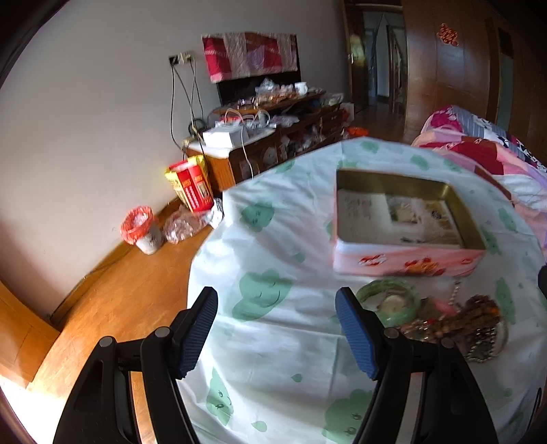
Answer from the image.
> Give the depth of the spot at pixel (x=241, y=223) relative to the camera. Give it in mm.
approx. 263 millimeters
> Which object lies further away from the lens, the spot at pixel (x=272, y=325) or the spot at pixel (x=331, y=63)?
the spot at pixel (x=331, y=63)
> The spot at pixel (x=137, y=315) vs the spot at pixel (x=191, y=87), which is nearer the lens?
the spot at pixel (x=137, y=315)
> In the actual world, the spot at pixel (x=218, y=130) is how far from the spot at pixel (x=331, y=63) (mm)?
approx. 2024 millimeters
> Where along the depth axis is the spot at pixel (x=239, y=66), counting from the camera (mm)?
approx. 1038 millimeters
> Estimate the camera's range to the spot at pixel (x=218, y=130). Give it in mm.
approx. 1006 millimeters
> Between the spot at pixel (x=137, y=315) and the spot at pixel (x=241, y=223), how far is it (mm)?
approx. 973 millimeters
